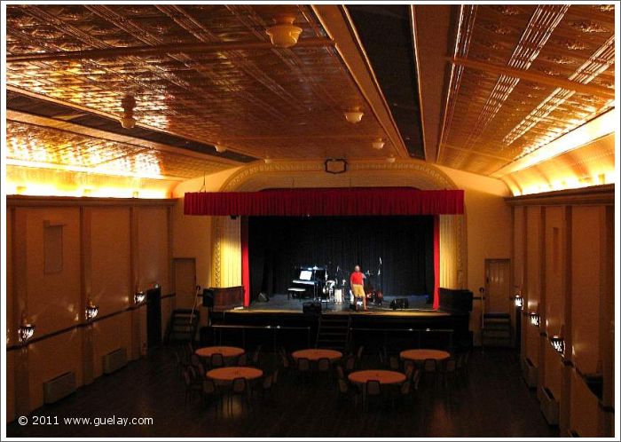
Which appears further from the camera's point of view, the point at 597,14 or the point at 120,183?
the point at 120,183

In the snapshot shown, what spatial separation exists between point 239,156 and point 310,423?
8555mm

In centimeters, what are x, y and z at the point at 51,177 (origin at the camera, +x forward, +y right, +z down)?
(1574, -586, -97)

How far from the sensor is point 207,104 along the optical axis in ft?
35.7

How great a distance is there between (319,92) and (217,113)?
2397 millimetres

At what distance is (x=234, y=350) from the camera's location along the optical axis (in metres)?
18.2

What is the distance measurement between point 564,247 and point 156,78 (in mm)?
7620

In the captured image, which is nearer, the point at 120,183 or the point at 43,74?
the point at 43,74

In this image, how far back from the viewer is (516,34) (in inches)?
217

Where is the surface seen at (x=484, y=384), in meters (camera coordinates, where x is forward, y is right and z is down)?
(17.38, 4.35, 4.08)

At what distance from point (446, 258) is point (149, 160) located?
1006cm

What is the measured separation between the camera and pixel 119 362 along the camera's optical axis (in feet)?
62.8

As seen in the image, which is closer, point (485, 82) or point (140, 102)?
point (485, 82)

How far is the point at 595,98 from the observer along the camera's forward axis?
7.48 meters

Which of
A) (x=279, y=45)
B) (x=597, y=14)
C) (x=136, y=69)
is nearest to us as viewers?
(x=597, y=14)

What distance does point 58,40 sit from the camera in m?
6.82

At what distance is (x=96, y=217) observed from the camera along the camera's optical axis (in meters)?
18.2

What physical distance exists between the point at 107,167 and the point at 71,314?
369cm

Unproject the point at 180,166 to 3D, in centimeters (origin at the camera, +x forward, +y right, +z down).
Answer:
(1961, -366, -153)

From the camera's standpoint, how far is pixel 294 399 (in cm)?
1598

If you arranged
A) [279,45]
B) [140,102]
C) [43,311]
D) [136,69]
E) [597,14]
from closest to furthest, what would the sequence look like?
[597,14] → [279,45] → [136,69] → [140,102] → [43,311]

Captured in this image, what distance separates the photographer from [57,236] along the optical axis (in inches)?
647

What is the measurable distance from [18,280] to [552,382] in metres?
11.2
